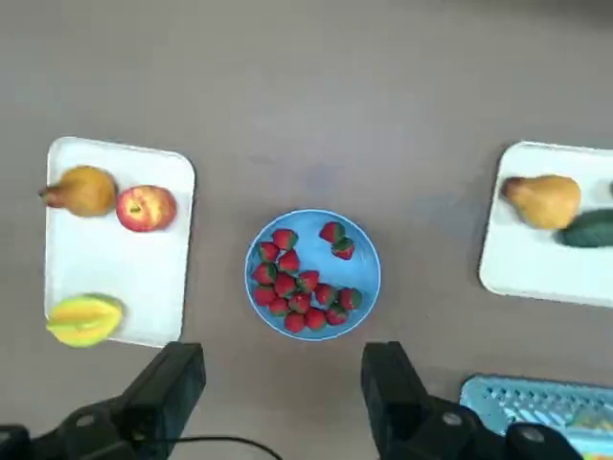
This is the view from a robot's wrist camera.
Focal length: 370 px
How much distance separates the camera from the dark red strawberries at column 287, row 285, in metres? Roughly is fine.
0.54 metres or so.
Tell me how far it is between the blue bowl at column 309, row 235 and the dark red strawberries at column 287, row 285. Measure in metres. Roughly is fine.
~0.08 metres
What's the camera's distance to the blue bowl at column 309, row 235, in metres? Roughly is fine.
It's roughly 0.55 metres from the lens.
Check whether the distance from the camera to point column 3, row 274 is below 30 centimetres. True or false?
false
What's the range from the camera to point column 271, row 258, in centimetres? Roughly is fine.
Roughly 53 centimetres from the viewpoint.
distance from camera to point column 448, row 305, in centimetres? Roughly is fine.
The camera is 56 centimetres from point column 448, row 305.
